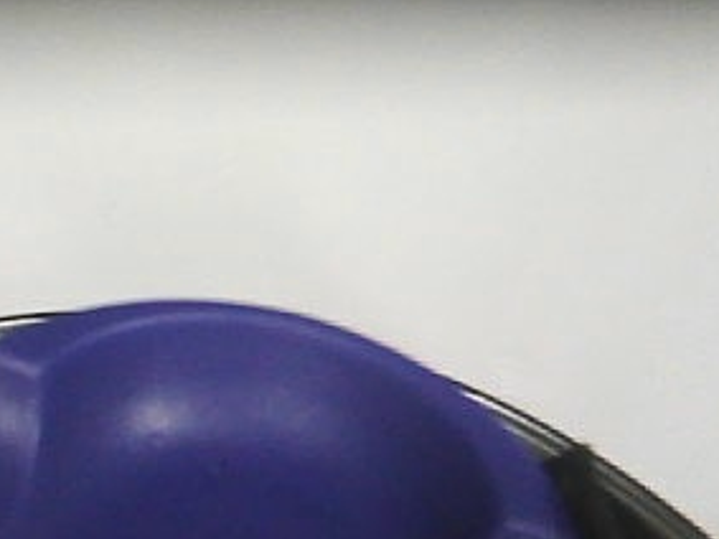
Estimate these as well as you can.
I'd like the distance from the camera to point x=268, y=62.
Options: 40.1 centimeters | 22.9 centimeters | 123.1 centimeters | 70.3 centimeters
40.1 centimeters

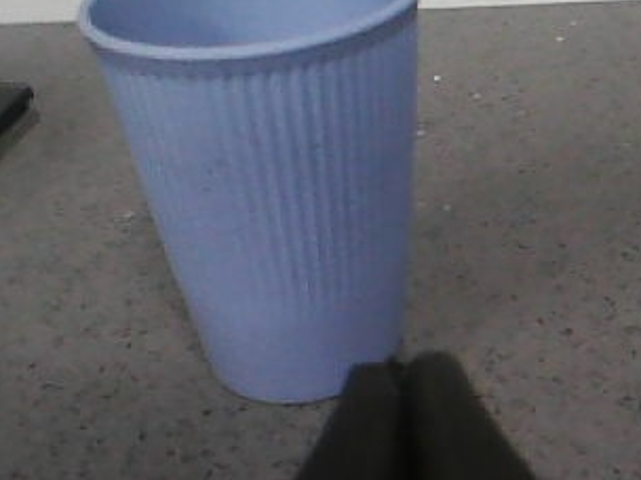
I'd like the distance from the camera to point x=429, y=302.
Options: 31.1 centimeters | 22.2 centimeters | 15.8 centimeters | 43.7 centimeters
31.1 centimeters

